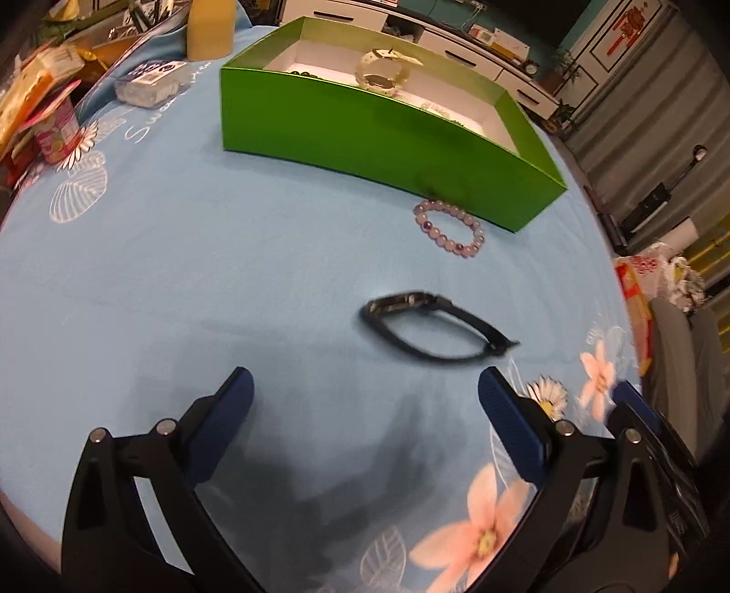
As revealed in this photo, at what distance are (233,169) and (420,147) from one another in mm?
134

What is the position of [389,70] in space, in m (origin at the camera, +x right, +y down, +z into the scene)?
(0.031, -0.272, 0.270)

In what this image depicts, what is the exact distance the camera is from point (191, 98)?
19.5 centimetres

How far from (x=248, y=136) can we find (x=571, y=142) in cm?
294.3

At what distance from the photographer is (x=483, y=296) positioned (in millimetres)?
196

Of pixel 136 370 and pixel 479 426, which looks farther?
pixel 479 426

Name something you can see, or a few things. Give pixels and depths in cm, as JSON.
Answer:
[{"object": "blue cloth", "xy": [205, 274], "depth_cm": 14.2}, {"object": "pale watch", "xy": [383, 71], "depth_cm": 27.1}, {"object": "green box", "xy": [365, 132], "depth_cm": 16.6}]

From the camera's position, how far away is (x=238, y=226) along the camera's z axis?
6.27 inches

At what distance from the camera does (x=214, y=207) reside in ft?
0.522

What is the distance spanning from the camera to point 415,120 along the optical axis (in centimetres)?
15.2

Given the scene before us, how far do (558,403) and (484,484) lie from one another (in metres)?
0.100

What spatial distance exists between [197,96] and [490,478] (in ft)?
1.363

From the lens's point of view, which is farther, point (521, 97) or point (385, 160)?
point (521, 97)

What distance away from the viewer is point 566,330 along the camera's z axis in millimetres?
217

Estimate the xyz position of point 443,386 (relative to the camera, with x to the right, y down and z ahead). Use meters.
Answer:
(0.048, 0.059, 0.158)

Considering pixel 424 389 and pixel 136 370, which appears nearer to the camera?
pixel 136 370

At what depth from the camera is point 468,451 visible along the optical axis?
0.478 feet

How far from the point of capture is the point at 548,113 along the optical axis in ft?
4.984
